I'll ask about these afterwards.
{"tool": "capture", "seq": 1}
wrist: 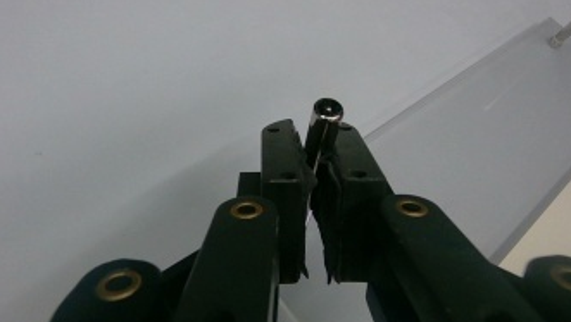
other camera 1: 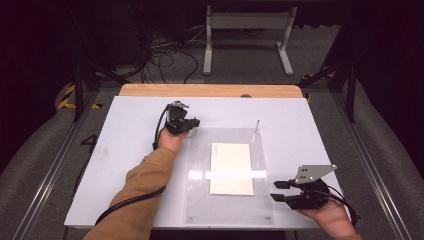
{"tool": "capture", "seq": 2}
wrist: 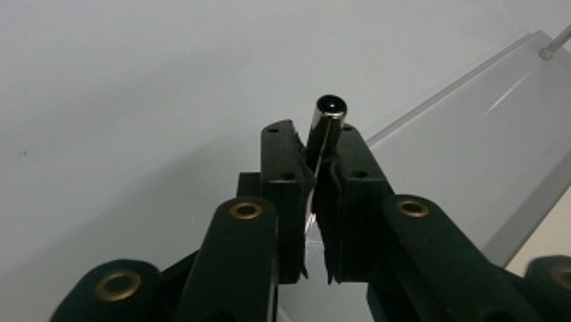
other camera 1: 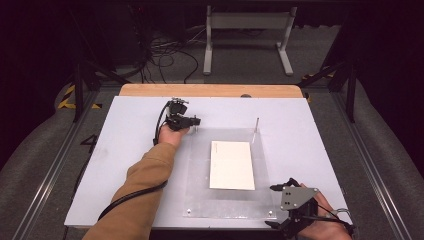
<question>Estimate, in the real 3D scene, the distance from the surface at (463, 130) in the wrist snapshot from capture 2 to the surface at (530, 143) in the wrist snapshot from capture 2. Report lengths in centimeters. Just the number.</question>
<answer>4.8</answer>
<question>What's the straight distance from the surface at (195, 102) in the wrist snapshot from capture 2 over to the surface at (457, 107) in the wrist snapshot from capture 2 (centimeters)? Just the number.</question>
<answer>13.4</answer>
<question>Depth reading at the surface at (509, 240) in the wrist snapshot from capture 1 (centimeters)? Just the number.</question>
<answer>15.7</answer>
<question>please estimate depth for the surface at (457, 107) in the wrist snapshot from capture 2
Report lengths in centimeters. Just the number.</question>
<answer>19.3</answer>
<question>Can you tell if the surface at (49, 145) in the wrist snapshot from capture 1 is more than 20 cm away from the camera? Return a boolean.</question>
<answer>false</answer>
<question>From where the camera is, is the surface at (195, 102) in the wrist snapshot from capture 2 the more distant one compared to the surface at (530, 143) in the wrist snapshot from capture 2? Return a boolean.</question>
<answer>false</answer>
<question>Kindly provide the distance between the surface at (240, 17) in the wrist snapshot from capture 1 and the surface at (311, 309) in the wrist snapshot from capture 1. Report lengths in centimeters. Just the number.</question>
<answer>13.3</answer>
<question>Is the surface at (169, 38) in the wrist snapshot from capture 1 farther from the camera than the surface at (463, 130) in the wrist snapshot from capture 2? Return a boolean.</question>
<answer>false</answer>
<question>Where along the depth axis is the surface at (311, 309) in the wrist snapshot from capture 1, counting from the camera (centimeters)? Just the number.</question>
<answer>12.1</answer>
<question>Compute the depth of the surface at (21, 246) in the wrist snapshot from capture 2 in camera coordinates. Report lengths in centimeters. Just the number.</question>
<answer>10.0</answer>
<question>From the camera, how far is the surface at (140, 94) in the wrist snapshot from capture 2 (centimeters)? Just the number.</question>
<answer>13.1</answer>
